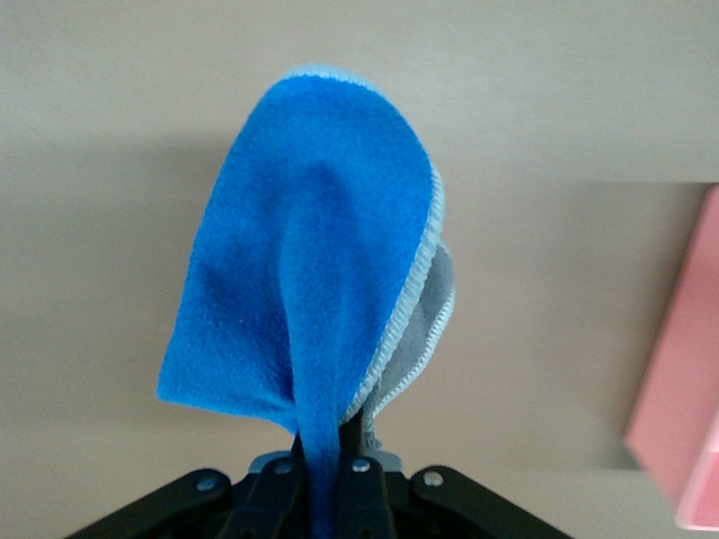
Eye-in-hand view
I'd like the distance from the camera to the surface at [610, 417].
About 479 mm from the camera.
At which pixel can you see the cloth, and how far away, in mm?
[303, 257], 151 mm
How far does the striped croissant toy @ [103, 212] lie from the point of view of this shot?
There isn't a striped croissant toy in this view.
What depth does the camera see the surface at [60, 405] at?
The depth is 457 mm.
